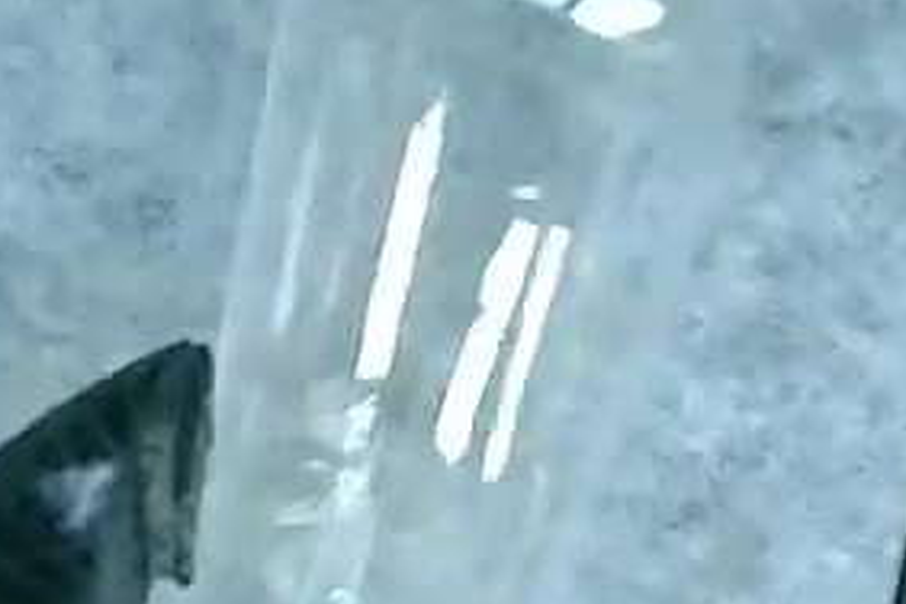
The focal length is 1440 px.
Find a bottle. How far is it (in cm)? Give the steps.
Position in the image: (506, 40)
Edge pixels: (256, 165), (680, 271)
Size in pixels = sqrt((680 - 256)^2 + (271 - 165)^2) = 437 px
Actual size: about 5.0 cm
Distance = focal length * actual size / size in pixels = 1440 * 5.0 / 437 = 16.5 cm
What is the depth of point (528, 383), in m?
0.172
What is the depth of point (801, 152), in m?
0.159
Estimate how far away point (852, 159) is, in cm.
15.9
